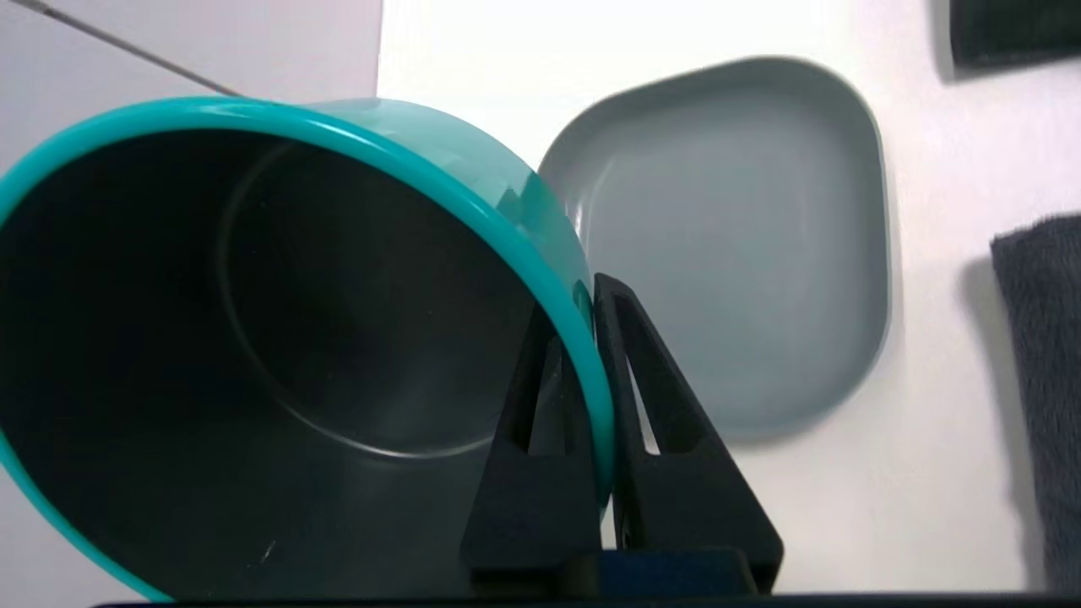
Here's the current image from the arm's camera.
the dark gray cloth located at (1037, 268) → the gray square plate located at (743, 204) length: 9.6 cm
